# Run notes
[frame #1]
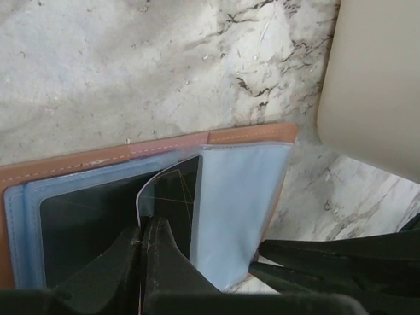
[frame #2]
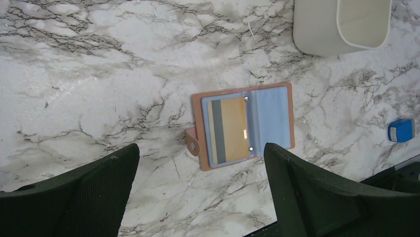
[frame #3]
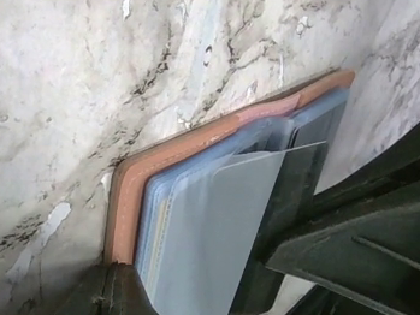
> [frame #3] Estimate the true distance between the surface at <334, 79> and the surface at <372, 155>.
192 millimeters
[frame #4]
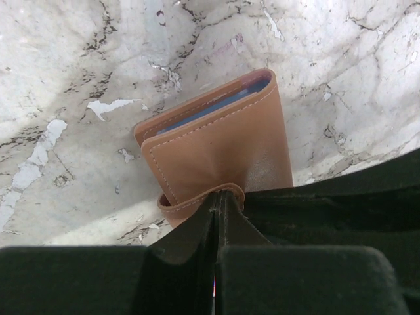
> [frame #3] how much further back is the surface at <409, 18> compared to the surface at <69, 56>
224 millimeters
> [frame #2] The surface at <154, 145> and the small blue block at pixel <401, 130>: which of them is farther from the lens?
The small blue block at pixel <401, 130>
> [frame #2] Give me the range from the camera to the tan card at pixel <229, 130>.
290 millimeters
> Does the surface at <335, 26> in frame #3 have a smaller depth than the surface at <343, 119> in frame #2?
Yes
